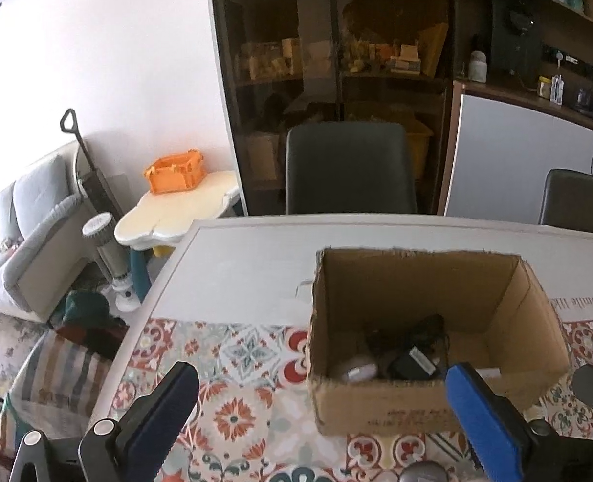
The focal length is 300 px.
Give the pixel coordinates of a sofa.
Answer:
(8, 235)

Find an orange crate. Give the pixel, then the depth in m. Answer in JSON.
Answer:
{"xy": [174, 172], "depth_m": 1.395}

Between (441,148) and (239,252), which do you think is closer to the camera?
(239,252)

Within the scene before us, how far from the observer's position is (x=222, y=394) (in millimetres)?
342

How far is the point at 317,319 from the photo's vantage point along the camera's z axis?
9.78 inches

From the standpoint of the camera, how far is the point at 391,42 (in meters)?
0.934

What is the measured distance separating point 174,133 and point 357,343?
156.1 cm

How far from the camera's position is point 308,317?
430 millimetres

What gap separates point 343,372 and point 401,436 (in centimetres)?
10.4

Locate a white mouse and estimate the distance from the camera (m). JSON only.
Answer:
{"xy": [358, 370], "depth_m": 0.309}

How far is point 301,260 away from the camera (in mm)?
538

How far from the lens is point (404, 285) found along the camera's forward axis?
1.034 ft

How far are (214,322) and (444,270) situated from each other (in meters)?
0.337

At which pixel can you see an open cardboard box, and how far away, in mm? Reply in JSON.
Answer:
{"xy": [375, 411], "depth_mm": 219}

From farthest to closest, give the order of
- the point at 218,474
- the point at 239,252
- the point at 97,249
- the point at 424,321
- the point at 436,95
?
the point at 97,249 > the point at 436,95 > the point at 239,252 > the point at 424,321 > the point at 218,474

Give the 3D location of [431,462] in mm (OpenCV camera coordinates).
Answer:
(135, 222, 221)

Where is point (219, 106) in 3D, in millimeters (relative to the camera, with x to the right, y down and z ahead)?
(-402, -694, 1403)

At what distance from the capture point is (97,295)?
1.499ft

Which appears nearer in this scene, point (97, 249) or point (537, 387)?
point (537, 387)

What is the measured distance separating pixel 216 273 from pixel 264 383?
0.803 feet

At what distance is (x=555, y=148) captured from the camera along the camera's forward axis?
0.787 metres
